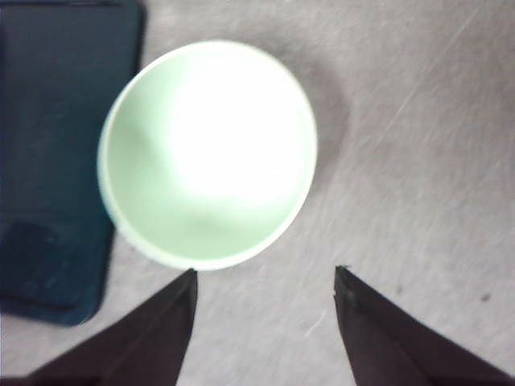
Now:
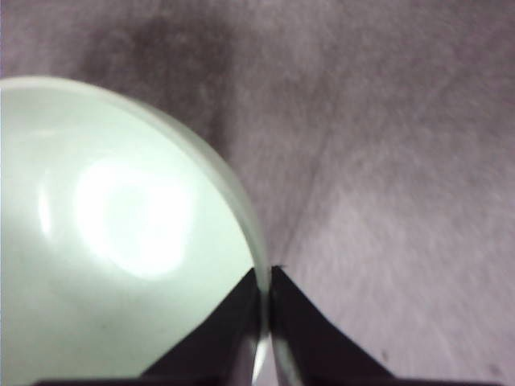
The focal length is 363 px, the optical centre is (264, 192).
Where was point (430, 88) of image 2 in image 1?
[400, 101]
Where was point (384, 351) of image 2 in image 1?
[398, 287]
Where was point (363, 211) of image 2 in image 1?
[369, 178]
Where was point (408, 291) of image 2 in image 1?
[408, 234]
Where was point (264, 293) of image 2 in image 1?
on the gripper
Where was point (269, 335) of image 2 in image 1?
on the gripper
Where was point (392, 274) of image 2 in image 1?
[395, 222]
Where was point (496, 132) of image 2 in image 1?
[446, 122]
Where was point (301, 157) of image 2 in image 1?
[326, 146]
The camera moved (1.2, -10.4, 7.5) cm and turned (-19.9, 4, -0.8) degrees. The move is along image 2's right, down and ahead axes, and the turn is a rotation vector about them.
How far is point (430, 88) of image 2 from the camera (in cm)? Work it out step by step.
In image 1: (400, 101)
Lens distortion: small
With the camera's turn undone = (400, 101) rotated by (19.9, -4, 0.8) degrees = (394, -46)
Disparity in y = -46 - 88 = -134 px
Pixels from centre = -46 - 192 = -238 px
Depth = (focal length · move down - pixels from centre · move ahead) / disparity = (363 · (-10.4) - (-238) · 7.5) / (-134) = (-3775.2 - (-1785)) / (-134) = -1990.2 / (-134) = 14.9 cm
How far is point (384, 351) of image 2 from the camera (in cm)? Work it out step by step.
In image 1: (398, 287)
Lens distortion: small
With the camera's turn undone = (398, 287) rotated by (19.9, -4, 0.8) degrees = (366, 160)
Disparity in y = 160 - 351 = -191 px
Pixels from centre = 160 - 192 = -32 px
Depth = (focal length · move down - pixels from centre · move ahead) / disparity = (363 · (-10.4) - (-32) · 7.5) / (-191) = (-3775.2 - (-240)) / (-191) = -3535.2 / (-191) = 18.5 cm
